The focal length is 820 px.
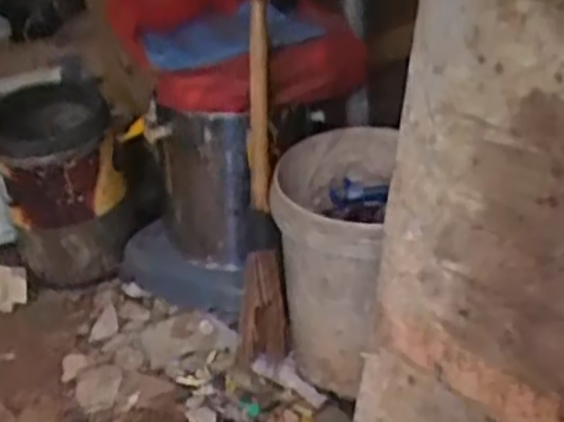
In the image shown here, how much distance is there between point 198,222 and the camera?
68.28 inches

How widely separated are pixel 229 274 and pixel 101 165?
0.353 m

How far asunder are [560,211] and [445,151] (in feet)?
0.640

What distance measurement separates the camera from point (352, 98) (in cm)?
166.3

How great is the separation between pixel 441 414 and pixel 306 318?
1.174ft

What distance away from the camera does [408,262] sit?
1092 millimetres

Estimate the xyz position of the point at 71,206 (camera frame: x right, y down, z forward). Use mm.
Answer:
(-427, -8, 1660)

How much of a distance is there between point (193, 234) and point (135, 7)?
0.493 meters

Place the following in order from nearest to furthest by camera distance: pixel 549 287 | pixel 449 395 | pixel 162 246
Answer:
pixel 549 287, pixel 449 395, pixel 162 246

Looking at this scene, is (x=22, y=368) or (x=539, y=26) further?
(x=22, y=368)

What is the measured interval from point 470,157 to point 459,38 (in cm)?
16.4

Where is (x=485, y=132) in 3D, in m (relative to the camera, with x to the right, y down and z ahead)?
(0.242, -0.094, 0.969)

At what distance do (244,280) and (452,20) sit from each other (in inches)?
24.10

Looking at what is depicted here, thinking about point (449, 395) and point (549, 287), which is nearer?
point (549, 287)

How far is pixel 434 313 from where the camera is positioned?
105.2 cm

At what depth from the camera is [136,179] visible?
5.766 feet

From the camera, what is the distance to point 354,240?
119.8 centimetres

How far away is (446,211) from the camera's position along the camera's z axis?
1036 millimetres

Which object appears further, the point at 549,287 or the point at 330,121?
the point at 330,121

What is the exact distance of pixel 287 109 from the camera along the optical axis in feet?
5.037

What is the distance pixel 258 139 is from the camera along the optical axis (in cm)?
141.0

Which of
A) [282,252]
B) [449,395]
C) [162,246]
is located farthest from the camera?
[162,246]

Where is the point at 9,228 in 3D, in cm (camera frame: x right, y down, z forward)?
(-59.9, 4.0, 179.8)
